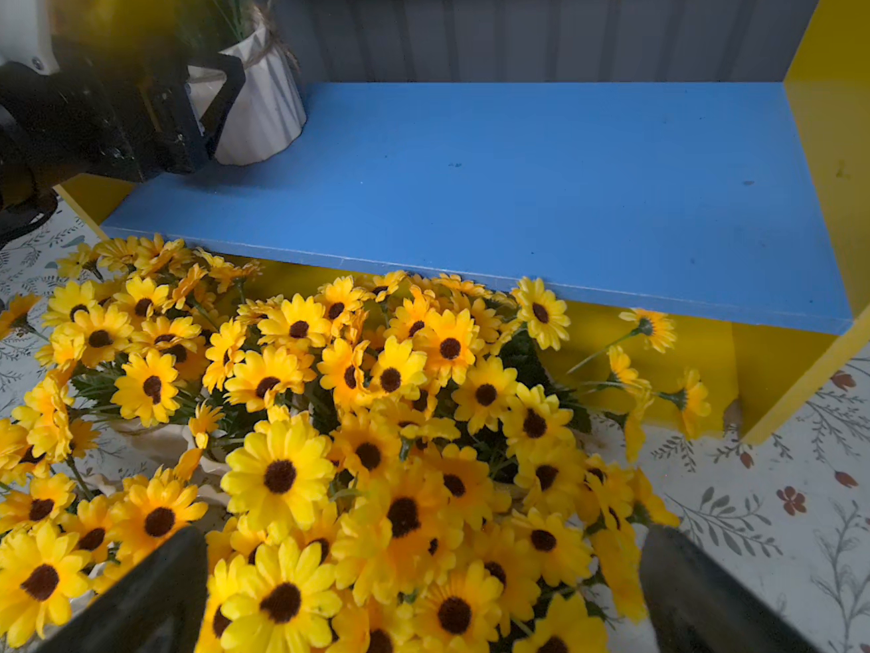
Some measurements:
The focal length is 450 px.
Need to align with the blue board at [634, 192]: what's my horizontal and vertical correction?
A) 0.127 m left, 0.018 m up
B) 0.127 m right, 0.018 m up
B
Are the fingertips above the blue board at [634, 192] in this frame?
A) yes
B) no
B
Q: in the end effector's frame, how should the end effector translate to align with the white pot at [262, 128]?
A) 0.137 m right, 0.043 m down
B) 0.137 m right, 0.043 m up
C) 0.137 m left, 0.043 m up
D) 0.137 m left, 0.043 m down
C
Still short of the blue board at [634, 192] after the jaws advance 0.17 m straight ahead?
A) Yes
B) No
A
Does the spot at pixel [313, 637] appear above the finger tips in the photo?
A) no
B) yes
A
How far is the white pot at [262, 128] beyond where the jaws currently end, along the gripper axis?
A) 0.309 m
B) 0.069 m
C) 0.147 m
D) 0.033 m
A
